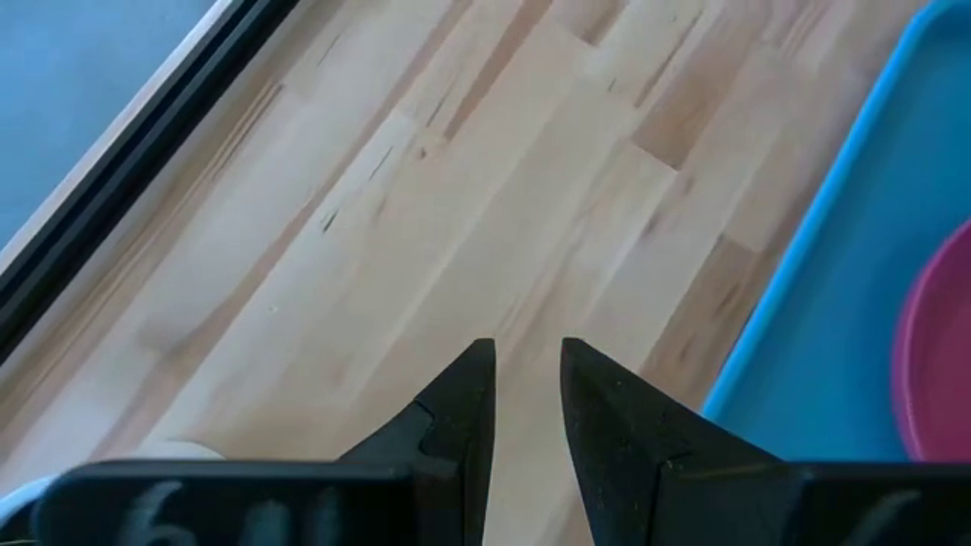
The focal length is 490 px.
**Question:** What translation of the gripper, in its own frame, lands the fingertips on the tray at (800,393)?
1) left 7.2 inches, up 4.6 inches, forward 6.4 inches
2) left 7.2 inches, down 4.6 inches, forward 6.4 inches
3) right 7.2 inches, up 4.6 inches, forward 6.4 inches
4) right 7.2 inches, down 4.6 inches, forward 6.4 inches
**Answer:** 4)

